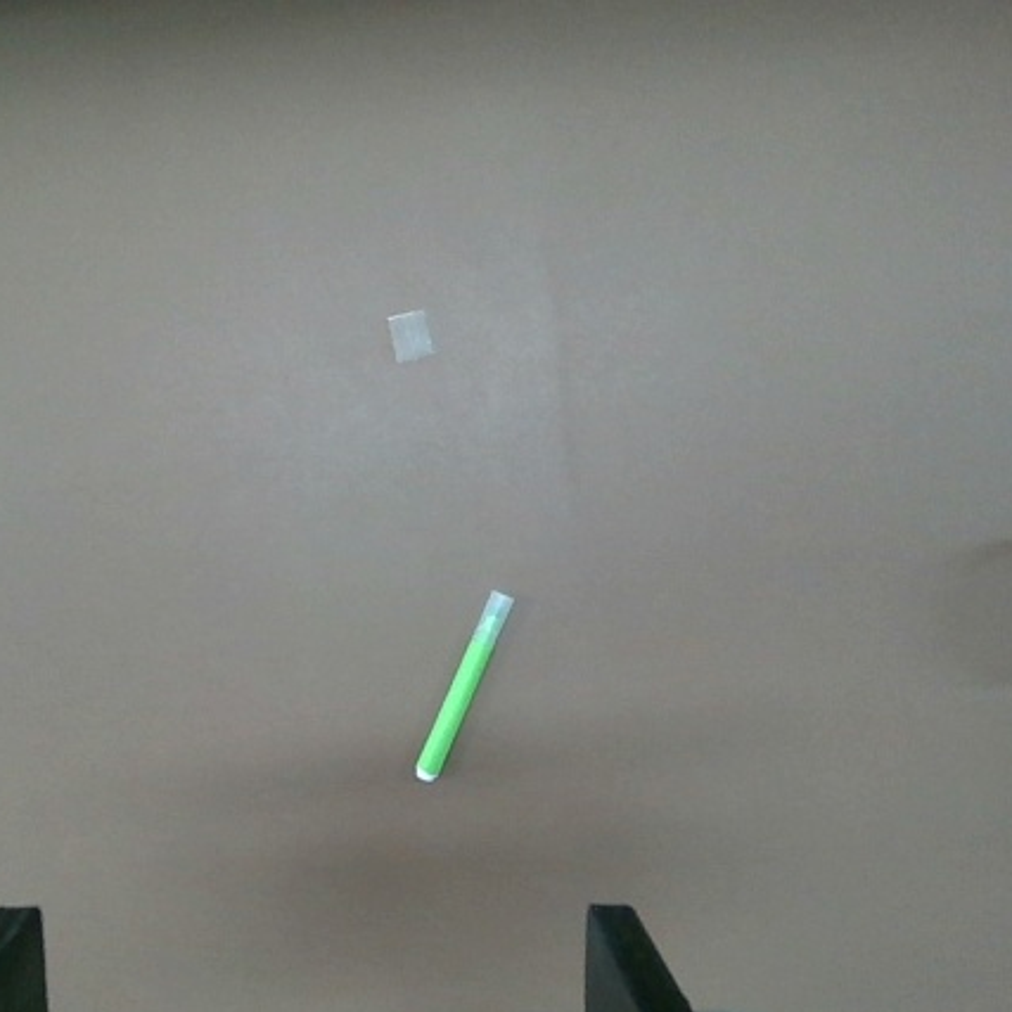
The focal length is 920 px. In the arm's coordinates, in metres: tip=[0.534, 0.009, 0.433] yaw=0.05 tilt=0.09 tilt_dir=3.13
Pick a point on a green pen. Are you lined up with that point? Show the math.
Green pen: at (463, 683)
Where the gripper would land: (421, 618)
Gap right in the image ≈ 0.027 m
Gap up in the image ≈ -0.041 m
Image right, in the arm's axes = (cos(yaw), sin(yaw)) = (cos(0.05), sin(0.05)) = (0.999, 0.050)
Image up, in the arm's axes = (-sin(yaw), cos(yaw)) = (-0.050, 0.999)
Move = gap right × image right + gap up × image up = 0.027 × (0.999, 0.050) + (-0.041) × (-0.050, 0.999) = (0.029, -0.040) m
New position = tip + move = (0.534, 0.009) + (0.029, -0.040) = (0.563, -0.031) m
Length of the move = √(0.029² + (-0.040)²) = 0.049 m
Lined up (within 0.02 m)? 0.049 ≥ 0.02, so no
